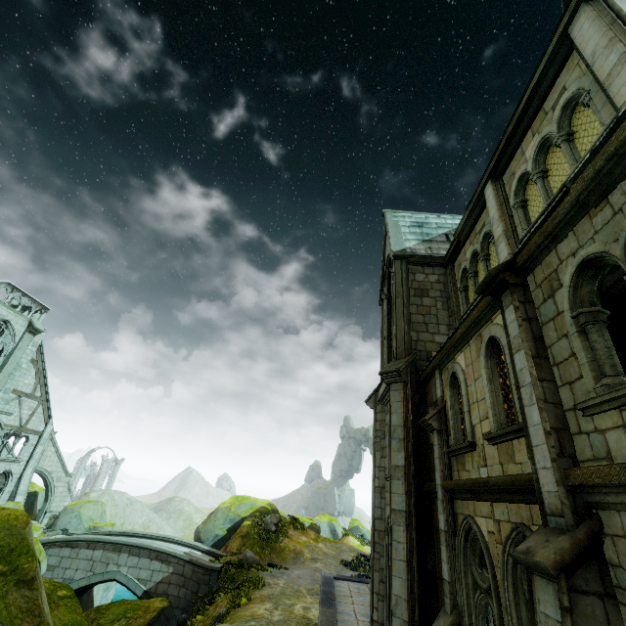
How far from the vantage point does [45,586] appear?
30.0ft

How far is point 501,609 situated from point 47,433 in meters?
33.2

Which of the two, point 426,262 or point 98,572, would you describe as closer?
point 426,262

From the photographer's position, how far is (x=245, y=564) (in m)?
17.7

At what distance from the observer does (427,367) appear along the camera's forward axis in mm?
10648

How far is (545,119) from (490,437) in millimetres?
7848

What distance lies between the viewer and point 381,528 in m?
12.2

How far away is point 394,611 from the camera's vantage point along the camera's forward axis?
8383 millimetres

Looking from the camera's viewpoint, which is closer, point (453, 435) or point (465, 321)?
point (465, 321)

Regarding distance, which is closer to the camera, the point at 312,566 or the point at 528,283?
the point at 528,283

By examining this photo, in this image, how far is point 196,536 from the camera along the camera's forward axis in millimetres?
24656

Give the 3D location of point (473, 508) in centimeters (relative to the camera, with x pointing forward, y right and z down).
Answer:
(695, 357, 433)

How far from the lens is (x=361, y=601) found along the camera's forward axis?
49.8 feet

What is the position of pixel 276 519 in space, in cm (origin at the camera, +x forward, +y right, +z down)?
(2400, -281, 1586)

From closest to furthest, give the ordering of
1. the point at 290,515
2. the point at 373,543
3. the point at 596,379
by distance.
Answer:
the point at 596,379
the point at 373,543
the point at 290,515

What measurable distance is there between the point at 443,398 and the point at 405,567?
4.72 meters

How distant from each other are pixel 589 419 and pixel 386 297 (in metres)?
13.0

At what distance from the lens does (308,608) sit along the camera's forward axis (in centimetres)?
1385

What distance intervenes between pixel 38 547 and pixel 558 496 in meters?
27.0

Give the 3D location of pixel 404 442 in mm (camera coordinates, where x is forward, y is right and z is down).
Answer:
(10211, 2984, 4228)

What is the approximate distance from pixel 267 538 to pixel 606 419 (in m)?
24.0

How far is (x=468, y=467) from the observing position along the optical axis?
7469 millimetres

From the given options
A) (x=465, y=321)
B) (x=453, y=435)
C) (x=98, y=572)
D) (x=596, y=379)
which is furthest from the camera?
(x=98, y=572)
